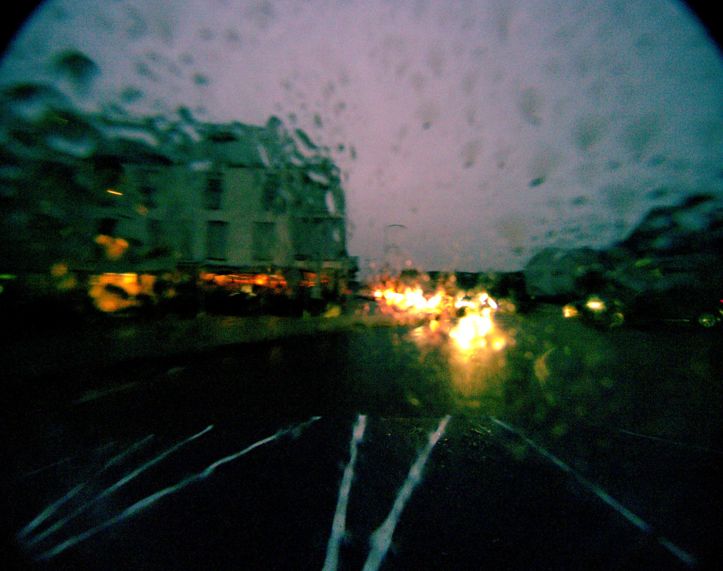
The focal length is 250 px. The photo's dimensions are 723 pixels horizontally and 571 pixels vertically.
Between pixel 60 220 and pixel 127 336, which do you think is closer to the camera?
pixel 127 336

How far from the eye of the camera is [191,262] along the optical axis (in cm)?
1572

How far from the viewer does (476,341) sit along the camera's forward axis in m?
7.81

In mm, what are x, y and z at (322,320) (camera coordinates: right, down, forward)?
(-1914, 1517, 12058)

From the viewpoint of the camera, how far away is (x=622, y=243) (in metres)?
35.0

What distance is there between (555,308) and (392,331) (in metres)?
19.0

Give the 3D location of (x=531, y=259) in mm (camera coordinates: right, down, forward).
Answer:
(32876, -5571, 49490)

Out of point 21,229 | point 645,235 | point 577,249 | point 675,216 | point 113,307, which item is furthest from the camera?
point 577,249

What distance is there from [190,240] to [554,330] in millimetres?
19680

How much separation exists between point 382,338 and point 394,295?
48.0m

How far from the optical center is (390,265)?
26.8m

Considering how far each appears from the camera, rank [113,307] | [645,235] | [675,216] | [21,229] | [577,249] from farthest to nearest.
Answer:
[577,249]
[645,235]
[675,216]
[21,229]
[113,307]

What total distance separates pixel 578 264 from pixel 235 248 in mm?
49291

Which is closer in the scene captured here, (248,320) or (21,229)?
(248,320)

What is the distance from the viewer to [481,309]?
1639cm

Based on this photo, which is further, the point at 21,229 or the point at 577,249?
the point at 577,249

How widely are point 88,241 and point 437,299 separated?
26076mm

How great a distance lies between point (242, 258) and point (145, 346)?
9617 mm

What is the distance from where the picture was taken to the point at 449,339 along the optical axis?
8131 mm

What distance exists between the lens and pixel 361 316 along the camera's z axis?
15.7 meters

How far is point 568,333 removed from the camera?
9.23 meters

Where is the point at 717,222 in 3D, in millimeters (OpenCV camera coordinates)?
(41116, -7632, 29447)

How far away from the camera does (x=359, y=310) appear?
67.3ft
